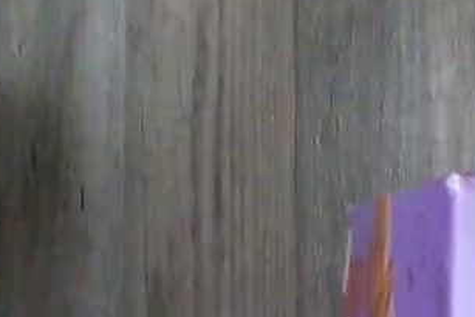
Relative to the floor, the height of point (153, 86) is 0 mm.
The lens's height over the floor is 556 mm.
